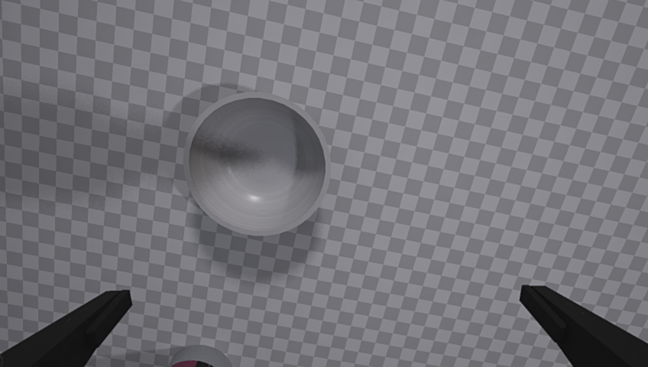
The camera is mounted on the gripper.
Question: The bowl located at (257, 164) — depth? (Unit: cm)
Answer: 21.9 cm.

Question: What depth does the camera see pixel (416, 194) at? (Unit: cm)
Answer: 22.9 cm.

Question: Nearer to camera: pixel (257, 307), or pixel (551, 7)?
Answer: Pixel (551, 7).

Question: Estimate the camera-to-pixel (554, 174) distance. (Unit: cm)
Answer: 22.6 cm.

